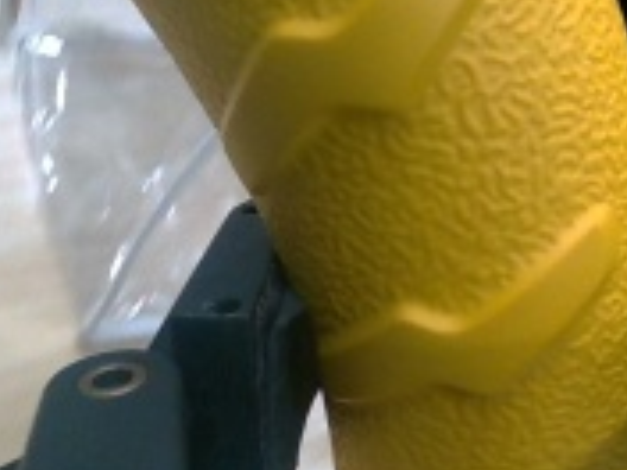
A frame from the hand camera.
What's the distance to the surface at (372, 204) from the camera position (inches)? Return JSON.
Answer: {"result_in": 3.0}
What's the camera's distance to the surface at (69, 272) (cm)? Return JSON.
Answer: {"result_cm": 37.3}
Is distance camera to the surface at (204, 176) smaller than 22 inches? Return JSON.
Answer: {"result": true}
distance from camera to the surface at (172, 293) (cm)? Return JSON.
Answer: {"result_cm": 38.0}
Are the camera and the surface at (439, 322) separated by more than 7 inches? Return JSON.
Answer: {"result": false}
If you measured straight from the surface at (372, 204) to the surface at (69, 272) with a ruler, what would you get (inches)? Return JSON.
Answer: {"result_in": 12.5}
